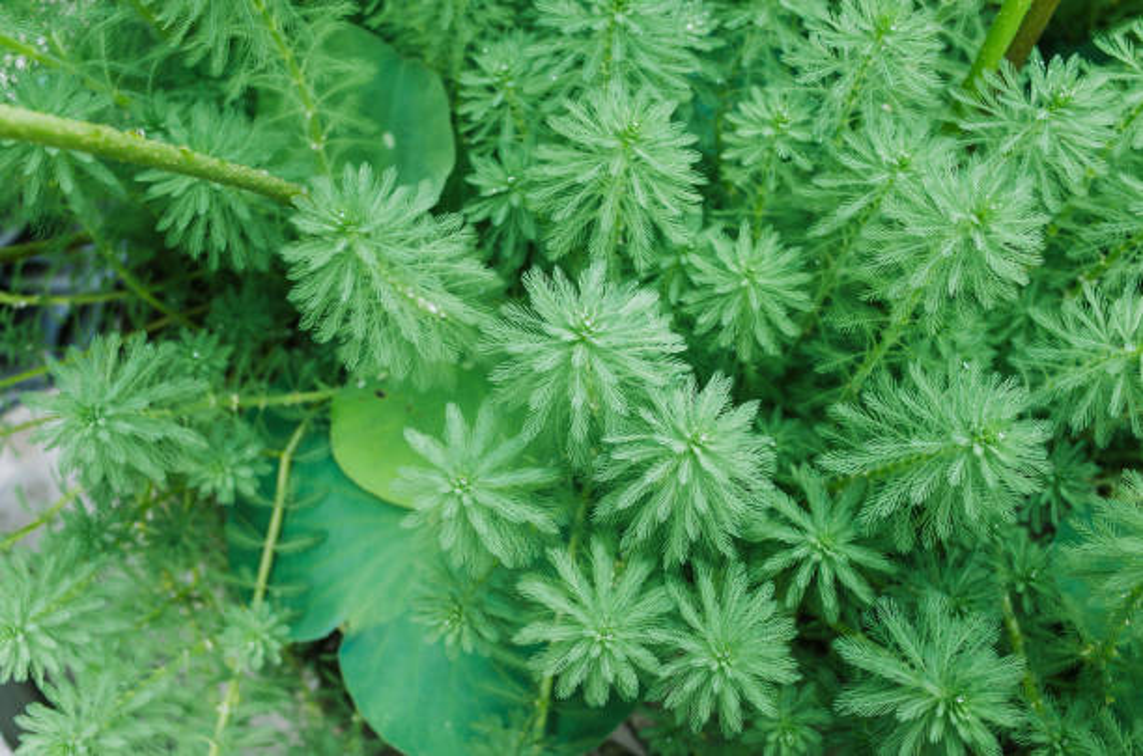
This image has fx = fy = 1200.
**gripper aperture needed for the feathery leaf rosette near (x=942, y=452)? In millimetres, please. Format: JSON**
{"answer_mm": 63}

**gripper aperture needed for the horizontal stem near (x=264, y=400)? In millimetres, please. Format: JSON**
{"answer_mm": 5}

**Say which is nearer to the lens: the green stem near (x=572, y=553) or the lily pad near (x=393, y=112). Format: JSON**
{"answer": "green stem"}

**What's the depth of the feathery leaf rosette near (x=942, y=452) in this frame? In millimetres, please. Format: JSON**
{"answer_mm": 330}

